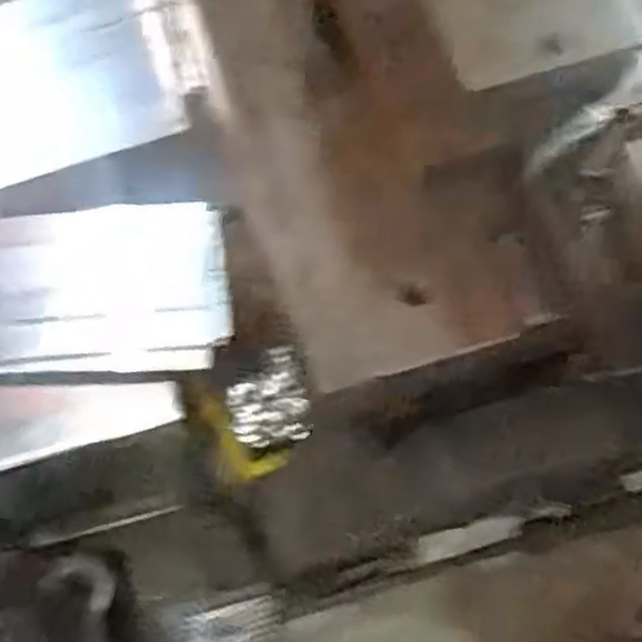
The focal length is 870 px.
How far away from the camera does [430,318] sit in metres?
0.378

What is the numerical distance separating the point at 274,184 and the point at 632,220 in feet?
0.526

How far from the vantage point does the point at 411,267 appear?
0.388 meters

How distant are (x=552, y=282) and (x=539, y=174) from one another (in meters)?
0.043

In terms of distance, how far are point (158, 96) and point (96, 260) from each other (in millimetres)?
162

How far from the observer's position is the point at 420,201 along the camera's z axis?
39.1 cm

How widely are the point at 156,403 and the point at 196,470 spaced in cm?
41.1

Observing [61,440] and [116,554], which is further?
[116,554]

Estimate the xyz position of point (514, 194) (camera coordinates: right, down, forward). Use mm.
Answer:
(78, -51, 368)

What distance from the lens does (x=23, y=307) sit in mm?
488

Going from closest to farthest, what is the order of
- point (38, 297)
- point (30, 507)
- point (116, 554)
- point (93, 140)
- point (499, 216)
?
point (499, 216) → point (38, 297) → point (93, 140) → point (30, 507) → point (116, 554)

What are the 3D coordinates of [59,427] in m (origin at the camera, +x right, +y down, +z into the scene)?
(-0.159, 0.064, 0.514)

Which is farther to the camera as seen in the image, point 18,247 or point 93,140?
point 93,140

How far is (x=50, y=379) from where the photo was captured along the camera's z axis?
0.503m

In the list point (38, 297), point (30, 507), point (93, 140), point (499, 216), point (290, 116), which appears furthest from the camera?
point (30, 507)

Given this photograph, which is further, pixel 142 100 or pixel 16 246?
pixel 142 100

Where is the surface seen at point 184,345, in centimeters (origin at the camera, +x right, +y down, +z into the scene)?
(-8.0, 1.5, 50.5)

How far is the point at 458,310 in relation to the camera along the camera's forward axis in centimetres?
37.4

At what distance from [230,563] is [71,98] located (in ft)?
1.967

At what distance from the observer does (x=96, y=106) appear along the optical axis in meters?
0.598

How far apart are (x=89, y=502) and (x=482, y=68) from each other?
0.676m

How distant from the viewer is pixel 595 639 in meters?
0.974

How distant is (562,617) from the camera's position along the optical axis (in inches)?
39.24
